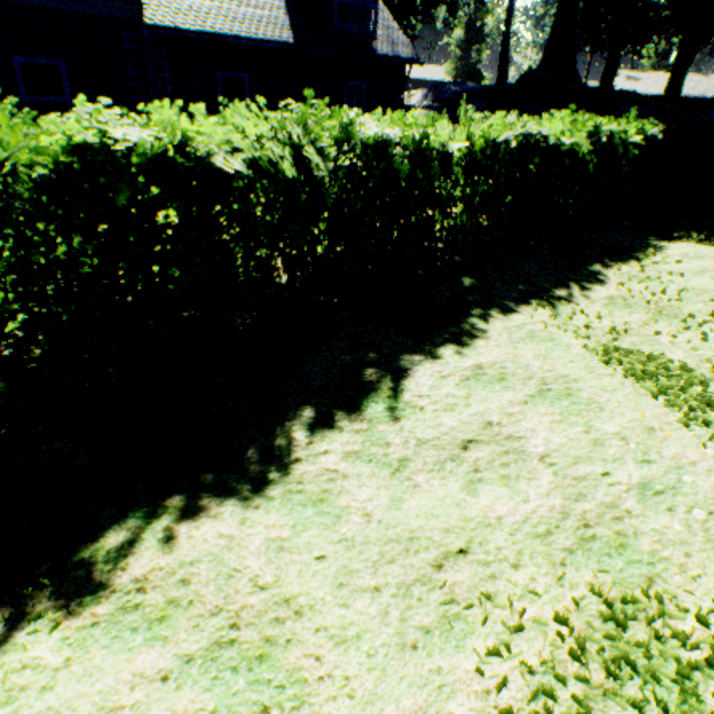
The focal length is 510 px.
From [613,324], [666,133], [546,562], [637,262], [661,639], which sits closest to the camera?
[661,639]

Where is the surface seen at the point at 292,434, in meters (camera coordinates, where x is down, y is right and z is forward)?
(0.75, -0.60, 4.87)

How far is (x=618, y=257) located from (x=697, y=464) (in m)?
6.93

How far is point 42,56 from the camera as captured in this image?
12.1m

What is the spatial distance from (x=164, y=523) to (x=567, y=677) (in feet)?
9.48

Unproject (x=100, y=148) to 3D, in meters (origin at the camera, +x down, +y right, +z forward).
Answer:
(-1.72, -2.13, 4.44)

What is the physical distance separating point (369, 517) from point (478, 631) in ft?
3.90

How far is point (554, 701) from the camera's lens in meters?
2.77

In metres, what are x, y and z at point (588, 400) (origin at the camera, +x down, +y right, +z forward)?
(0.48, 2.46, 5.35)

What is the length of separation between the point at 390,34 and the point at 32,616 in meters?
21.4

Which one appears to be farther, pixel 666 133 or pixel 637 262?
pixel 666 133

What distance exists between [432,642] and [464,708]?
1.43 feet

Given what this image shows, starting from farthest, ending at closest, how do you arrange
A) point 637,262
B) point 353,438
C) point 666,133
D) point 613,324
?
point 666,133 > point 637,262 > point 613,324 > point 353,438

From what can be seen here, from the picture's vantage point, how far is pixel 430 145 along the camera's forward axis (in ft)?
24.6

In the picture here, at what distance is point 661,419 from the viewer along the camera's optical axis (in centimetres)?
508

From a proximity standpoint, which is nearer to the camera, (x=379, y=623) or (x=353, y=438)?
(x=379, y=623)

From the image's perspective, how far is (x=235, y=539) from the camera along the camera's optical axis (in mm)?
3729

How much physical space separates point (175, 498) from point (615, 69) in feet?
112

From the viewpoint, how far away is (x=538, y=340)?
21.6 ft

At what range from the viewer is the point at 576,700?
2721mm

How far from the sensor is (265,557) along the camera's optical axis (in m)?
3.62

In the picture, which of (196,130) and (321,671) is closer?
(321,671)

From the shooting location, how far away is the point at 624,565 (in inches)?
144
